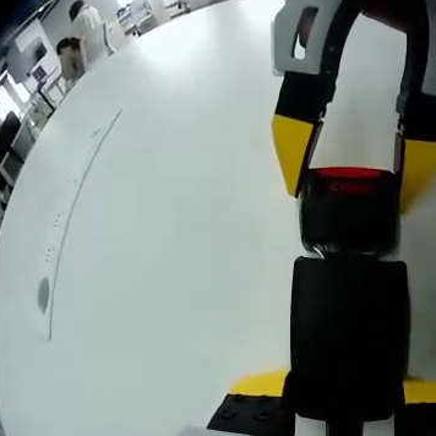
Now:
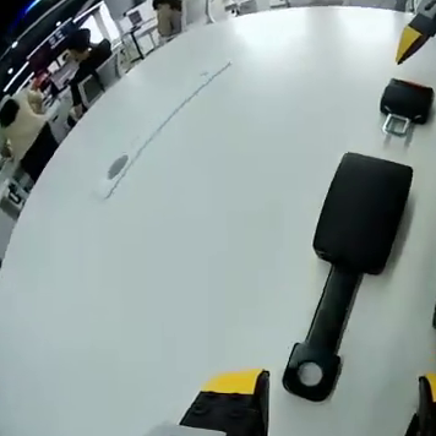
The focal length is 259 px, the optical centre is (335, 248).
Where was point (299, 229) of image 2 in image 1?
hidden
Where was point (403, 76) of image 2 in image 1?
hidden
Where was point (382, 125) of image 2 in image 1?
hidden
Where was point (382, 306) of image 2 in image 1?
hidden
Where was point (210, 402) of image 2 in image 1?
on the gripper
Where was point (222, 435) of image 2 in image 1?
on the gripper
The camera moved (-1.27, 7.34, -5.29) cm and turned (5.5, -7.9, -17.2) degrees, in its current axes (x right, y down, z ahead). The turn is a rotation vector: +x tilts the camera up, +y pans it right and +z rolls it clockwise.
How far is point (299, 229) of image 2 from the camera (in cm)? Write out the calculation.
Same point in image 1: hidden, so can't triangulate
Depth by eye ≈ 17.0 cm
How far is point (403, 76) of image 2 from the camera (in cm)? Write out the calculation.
Same point in image 1: hidden, so can't triangulate
Depth by eye ≈ 24.9 cm
